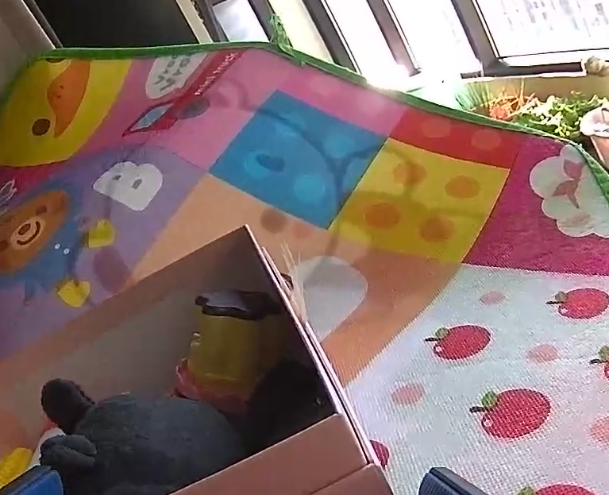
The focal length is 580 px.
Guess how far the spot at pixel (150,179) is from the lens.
16.5 inches.
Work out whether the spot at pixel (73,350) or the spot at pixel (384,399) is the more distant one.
The spot at pixel (73,350).
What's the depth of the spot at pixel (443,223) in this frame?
15.2 inches.
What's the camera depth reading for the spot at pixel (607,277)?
11.2 inches.
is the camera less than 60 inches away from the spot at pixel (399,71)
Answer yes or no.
No.
